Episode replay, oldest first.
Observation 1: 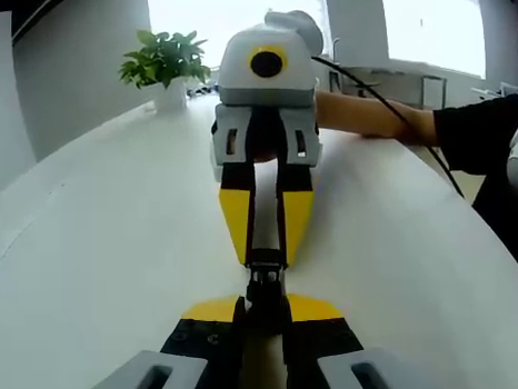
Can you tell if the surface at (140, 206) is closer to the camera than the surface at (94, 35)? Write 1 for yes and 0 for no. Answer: 1
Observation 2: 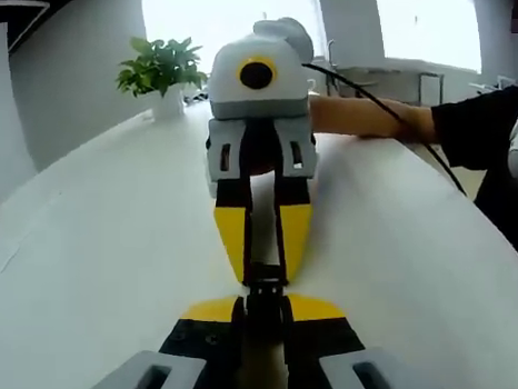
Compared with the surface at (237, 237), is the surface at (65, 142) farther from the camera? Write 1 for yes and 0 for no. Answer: 1
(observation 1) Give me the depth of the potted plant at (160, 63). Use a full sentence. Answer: The potted plant at (160, 63) sits 29.1 inches from the camera.
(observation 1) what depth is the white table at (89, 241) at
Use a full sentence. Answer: Looking through the camera, the white table at (89, 241) is about 7.7 inches away.
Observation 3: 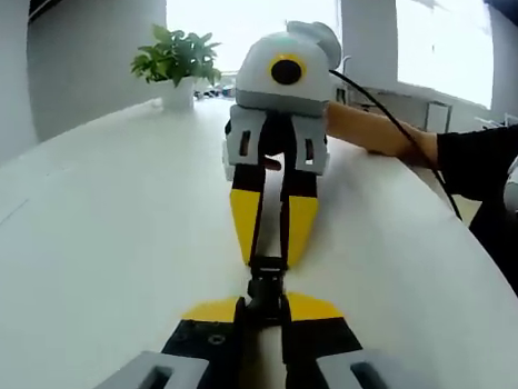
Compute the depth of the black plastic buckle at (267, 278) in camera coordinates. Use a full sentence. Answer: The distance between the lens and the black plastic buckle at (267, 278) is 5.4 inches.
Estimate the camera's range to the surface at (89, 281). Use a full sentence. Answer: The camera depth at the surface at (89, 281) is 5.2 inches.
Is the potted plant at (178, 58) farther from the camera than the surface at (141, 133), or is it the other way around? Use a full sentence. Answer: When the potted plant at (178, 58) and the surface at (141, 133) are compared by camera distance, the farther is the potted plant at (178, 58).
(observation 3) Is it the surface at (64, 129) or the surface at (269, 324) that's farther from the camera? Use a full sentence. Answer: Checking the surface at (64, 129) against the surface at (269, 324), the farther from the camera turns out to be the surface at (64, 129).
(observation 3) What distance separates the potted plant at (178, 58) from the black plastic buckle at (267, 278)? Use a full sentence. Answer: The 3D distance between the potted plant at (178, 58) and the black plastic buckle at (267, 278) comes to 35.7 inches.
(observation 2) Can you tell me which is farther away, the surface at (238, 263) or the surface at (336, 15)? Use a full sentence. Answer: Between the surface at (238, 263) and the surface at (336, 15), the object deeper in the scene is the surface at (336, 15).
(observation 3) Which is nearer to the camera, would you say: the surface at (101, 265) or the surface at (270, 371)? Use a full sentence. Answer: Between the surface at (101, 265) and the surface at (270, 371), the one that comes first in depth is the surface at (270, 371).
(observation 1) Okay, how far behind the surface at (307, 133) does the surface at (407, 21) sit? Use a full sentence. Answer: The surface at (407, 21) is more remote from the camera than the surface at (307, 133) by 55.3 inches.
